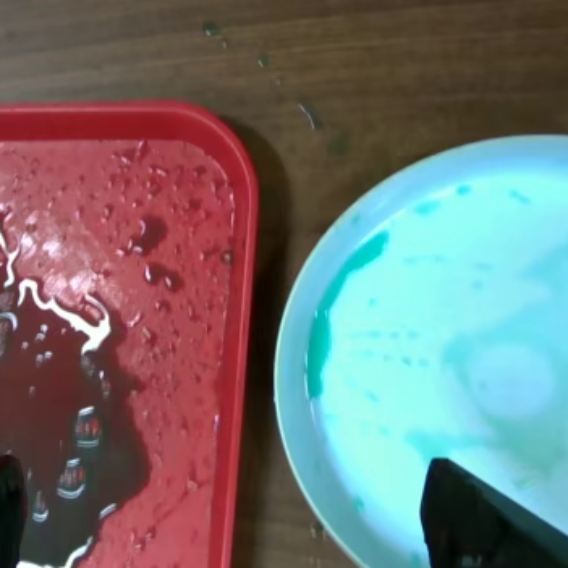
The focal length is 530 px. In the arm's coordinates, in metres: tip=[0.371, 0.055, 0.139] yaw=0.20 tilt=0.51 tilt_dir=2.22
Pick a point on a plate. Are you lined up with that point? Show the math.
Plate: at (513, 330)
Where the gripper would land: (296, 379)
Offset right in the image ≈ 0.087 m
Offset up in the image ≈ 0.022 m
Image right, in the arm's axes = (cos(yaw), sin(yaw)) = (cos(0.20), sin(0.20)) = (0.980, 0.199)
Image up, in the arm's axes = (-sin(yaw), cos(yaw)) = (-0.199, 0.980)
Move = offset right · image right + offset up · image up = 0.087 · (0.980, 0.199) + 0.022 · (-0.199, 0.980) = (0.081, 0.039) m
Goal = tip + move = (0.371, 0.055) + (0.081, 0.039) = (0.452, 0.094) m
Distance to move = √(0.081² + 0.039²) = 0.090 m
Lined up (within 0.02 m)? 0.090 ≥ 0.02, so no
